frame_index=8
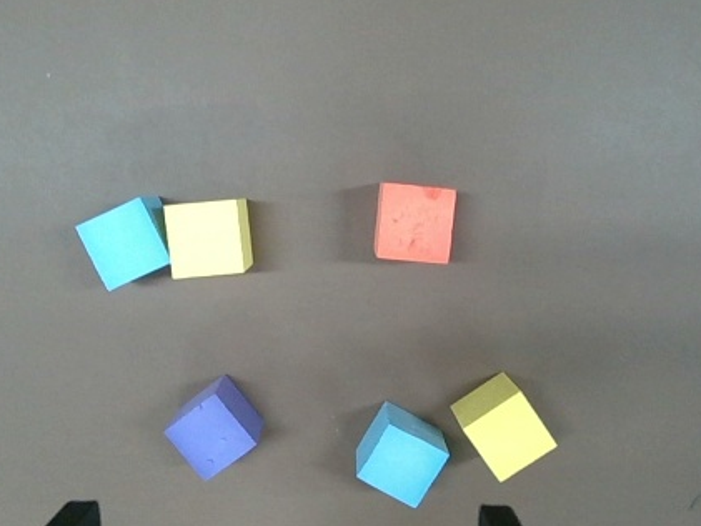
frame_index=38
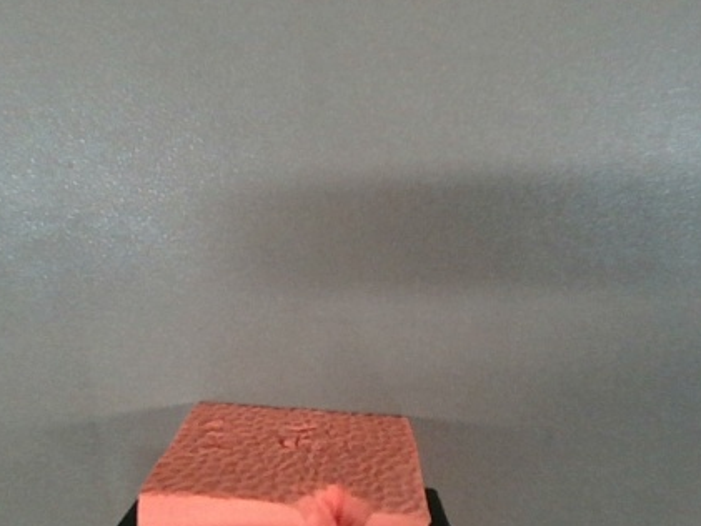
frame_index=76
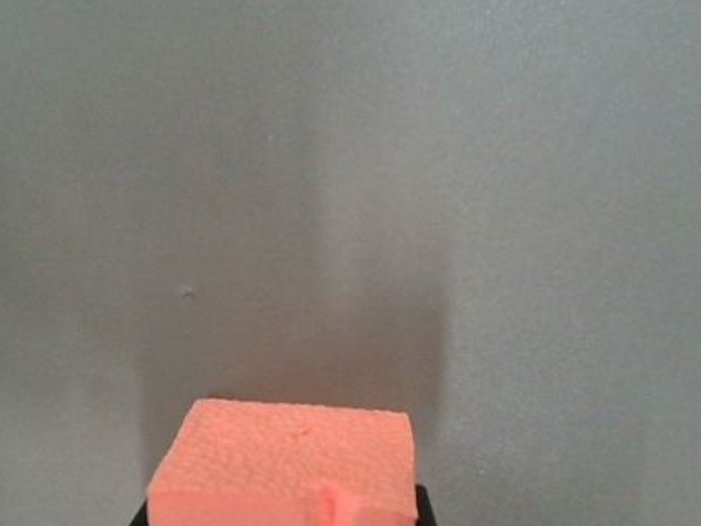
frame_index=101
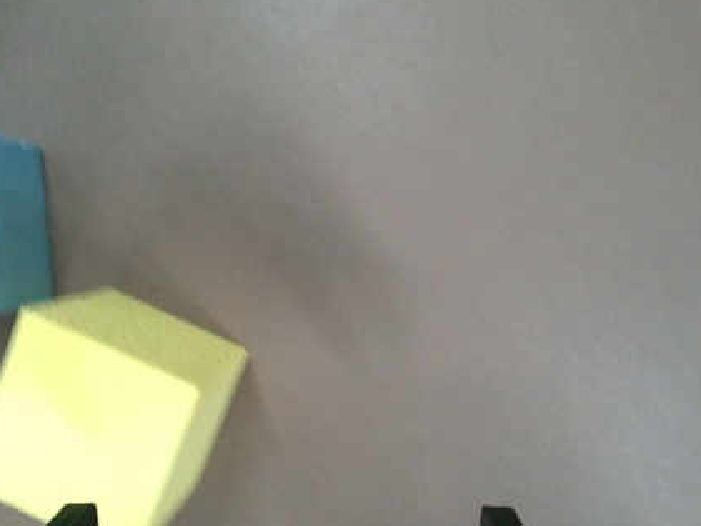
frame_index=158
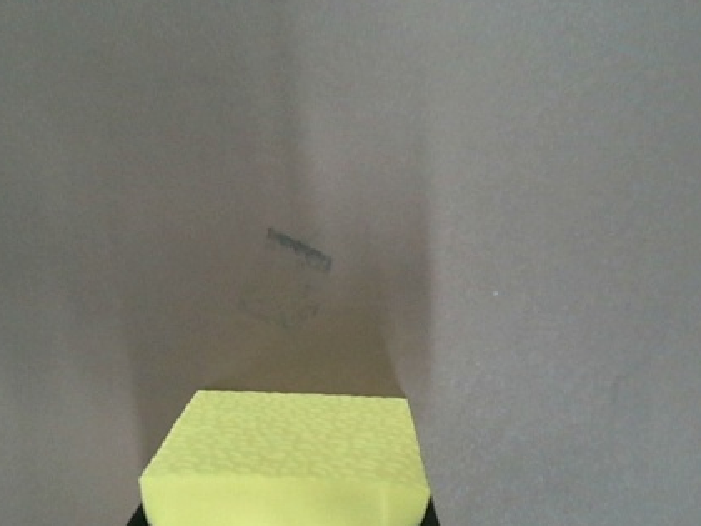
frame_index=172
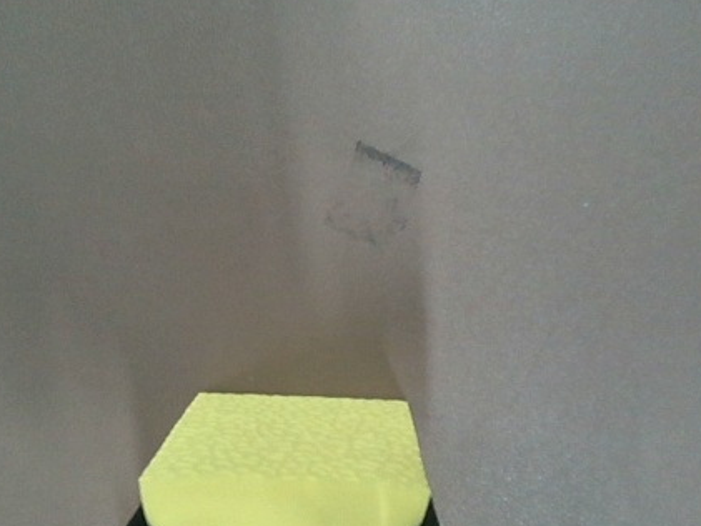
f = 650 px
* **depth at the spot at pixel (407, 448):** 5.7 in
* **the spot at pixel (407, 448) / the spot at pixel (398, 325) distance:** 1.8 in
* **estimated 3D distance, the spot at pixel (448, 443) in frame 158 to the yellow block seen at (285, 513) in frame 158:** 2.8 in
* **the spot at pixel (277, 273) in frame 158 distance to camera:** 7.1 in
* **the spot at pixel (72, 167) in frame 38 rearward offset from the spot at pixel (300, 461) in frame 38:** 0.9 in
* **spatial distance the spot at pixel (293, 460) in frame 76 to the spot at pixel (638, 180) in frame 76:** 4.5 in
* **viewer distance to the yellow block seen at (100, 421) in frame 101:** 7.3 in
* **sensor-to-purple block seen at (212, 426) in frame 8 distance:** 21.8 in
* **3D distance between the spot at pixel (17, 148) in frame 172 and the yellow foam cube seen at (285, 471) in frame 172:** 4.8 in
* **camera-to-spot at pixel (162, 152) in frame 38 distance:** 6.7 in
